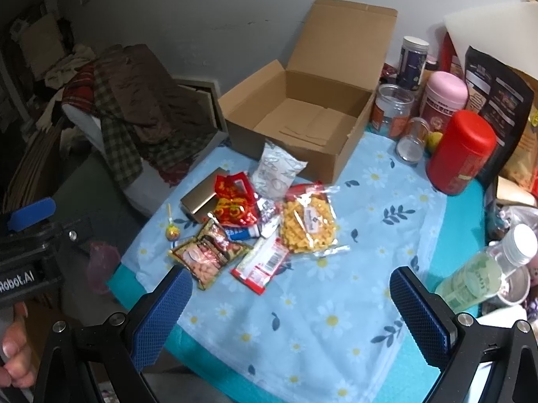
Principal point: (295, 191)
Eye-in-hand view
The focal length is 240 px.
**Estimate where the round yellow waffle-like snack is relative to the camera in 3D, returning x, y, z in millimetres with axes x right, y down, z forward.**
(23, 43, 344)

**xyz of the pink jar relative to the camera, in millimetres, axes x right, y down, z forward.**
(324, -208, 405)

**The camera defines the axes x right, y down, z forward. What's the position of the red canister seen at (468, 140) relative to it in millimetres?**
(290, -92, 310)

